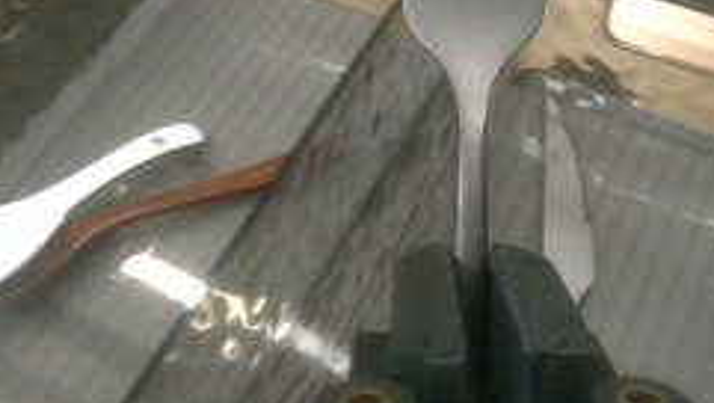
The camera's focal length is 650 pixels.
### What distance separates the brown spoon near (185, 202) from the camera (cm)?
Approximately 28.0 centimeters.

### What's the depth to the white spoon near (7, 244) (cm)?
Approximately 26.6 centimeters.

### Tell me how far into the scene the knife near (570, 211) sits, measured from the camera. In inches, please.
Approximately 10.3 inches.

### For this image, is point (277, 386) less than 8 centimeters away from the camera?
No.

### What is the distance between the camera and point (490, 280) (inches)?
Approximately 3.6 inches.

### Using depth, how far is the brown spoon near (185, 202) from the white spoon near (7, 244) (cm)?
Approximately 6.9 centimeters.

